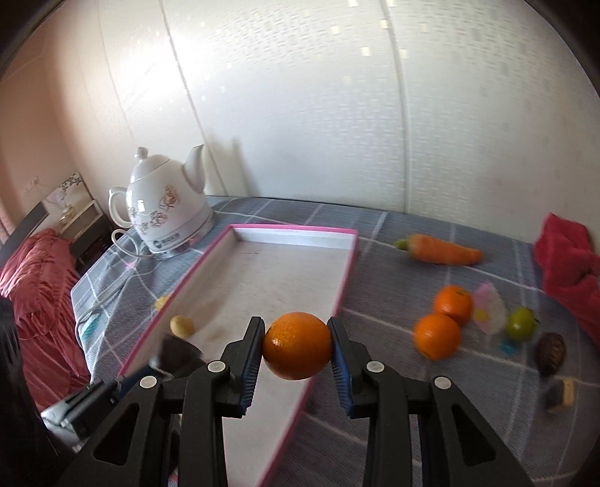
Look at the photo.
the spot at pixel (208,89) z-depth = 32 cm.
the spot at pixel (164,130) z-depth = 45 cm.
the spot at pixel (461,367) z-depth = 14 cm.
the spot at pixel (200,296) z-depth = 28 cm.
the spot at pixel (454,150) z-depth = 21 cm.
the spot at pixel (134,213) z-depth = 31 cm.
